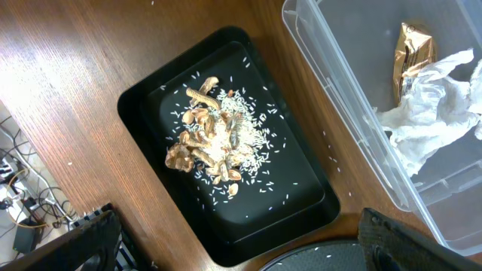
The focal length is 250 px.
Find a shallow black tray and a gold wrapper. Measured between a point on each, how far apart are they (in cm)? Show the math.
Shallow black tray: pixel (242, 226), depth ~ 36.3 cm
Gold wrapper: pixel (416, 53), depth ~ 27.1 cm
Gap across the image ~ 29.9 cm
Depth gap = 36.3 - 27.1 = 9.2 cm
Total distance = sqrt(gap across the image**2 + depth gap**2) = sqrt(29.9**2 + 9.2**2) = 31.3 cm
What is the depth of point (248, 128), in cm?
33.0
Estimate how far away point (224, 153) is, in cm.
33.3
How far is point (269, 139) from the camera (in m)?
0.333
